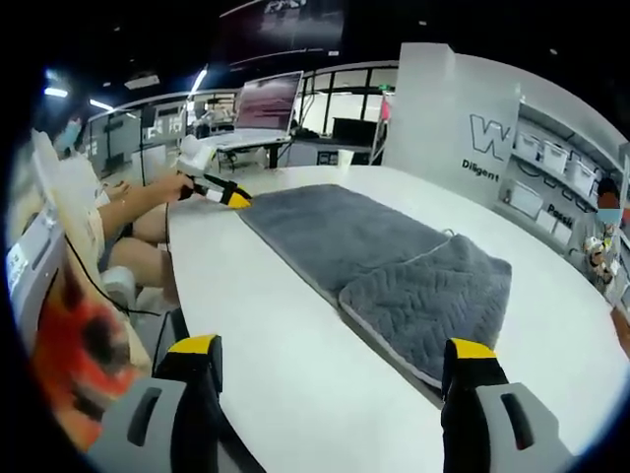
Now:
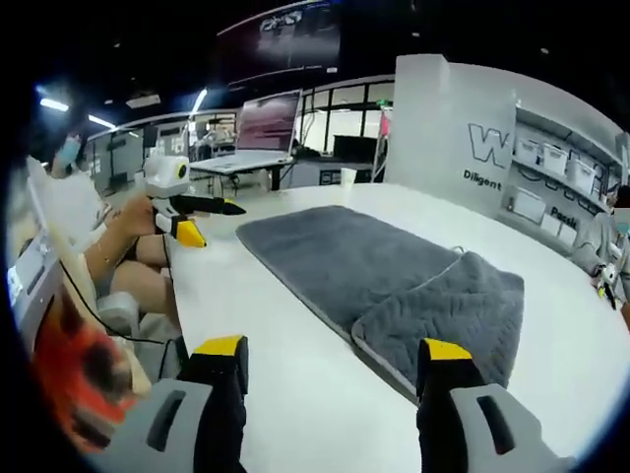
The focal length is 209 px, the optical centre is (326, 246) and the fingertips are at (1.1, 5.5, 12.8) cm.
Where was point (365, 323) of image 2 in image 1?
[352, 290]
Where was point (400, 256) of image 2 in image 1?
[391, 234]
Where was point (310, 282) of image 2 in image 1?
[302, 253]
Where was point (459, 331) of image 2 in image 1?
[443, 306]
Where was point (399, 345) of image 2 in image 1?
[384, 312]
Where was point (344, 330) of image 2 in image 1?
[331, 296]
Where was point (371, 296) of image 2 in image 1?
[360, 268]
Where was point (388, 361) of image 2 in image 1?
[372, 326]
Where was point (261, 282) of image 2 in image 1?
[255, 252]
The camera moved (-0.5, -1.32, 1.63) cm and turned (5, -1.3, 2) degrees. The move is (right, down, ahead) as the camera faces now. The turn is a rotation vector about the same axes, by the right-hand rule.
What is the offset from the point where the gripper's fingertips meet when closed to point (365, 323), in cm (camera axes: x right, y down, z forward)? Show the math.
Match in image 1: (352, 290)
Lens distortion: too large to triangulate
Estimated depth ≈ 21.4 cm
Right of the camera ≈ 4.3 cm
Down from the camera ≈ 8.4 cm
From the fingertips = (right, down, depth) - fingertips = (4.3, 8.4, 21.4) - (1.1, 5.5, 12.8) = (3.2, 2.9, 8.6) cm
Between the fingers? no
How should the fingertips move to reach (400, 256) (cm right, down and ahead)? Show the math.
Match in image 1: (391, 234)
Lens distortion: small
Corrected for the turn = (391, 234) rotated by (-5, 1.3, -2) degrees = (396, 250)
Disparity in y = 250 - 256 = -6 px, too small to triangulate
Estimated depth ≈ 36.3 cm
Right of the camera ≈ 13.4 cm
Down from the camera ≈ 1.9 cm
From the fingertips = (right, down, depth) - fingertips = (13.4, 1.9, 36.3) - (1.1, 5.5, 12.8) = (12.3, -3.6, 23.5) cm
Between the fingers? no
